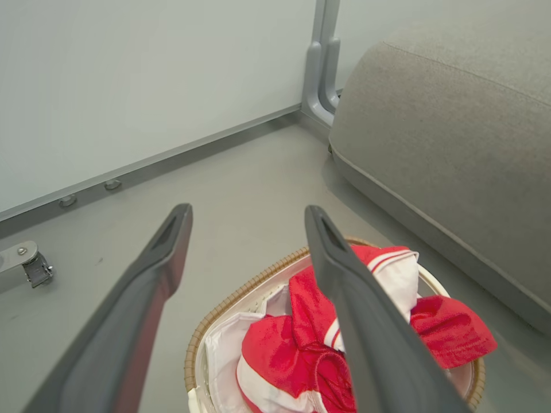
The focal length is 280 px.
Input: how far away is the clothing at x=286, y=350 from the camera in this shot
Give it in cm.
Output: around 31.1 centimetres
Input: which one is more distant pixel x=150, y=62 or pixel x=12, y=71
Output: pixel x=150, y=62
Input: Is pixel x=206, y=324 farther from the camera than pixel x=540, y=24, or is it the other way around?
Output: pixel x=540, y=24
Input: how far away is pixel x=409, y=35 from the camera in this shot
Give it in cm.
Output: around 42.5 centimetres
